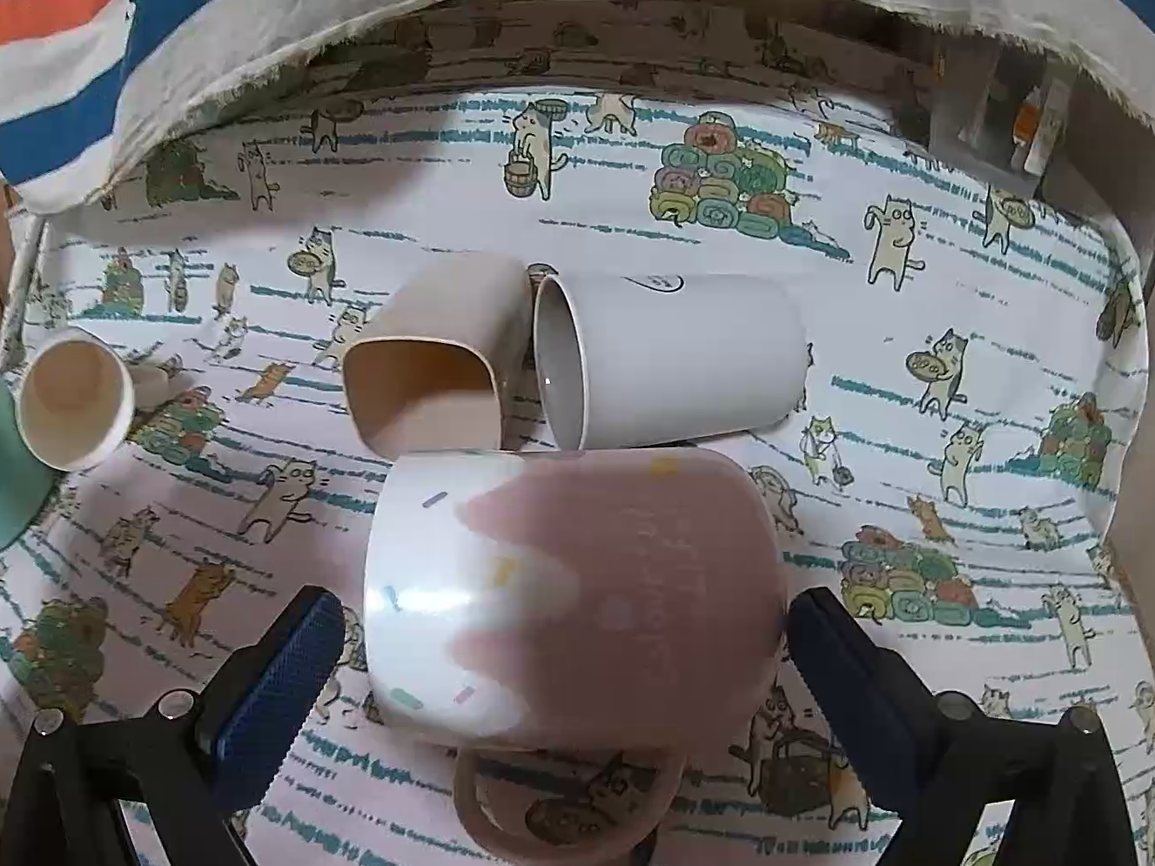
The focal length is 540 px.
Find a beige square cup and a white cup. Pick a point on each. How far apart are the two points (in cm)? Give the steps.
Beige square cup: pixel (433, 369), depth ≈ 26.4 cm
White cup: pixel (641, 361), depth ≈ 20.3 cm
Gap across the image ≈ 9.6 cm
Depth gap = 26.4 - 20.3 = 6.1 cm
Straight-line distance = √(gap across the image² + depth gap²) = √(9.6² + 6.1²) = 11.4 cm
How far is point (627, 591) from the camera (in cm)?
10.4
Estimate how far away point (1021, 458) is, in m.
0.26
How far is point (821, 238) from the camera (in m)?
0.24
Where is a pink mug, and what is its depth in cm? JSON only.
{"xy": [588, 600], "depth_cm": 10.3}
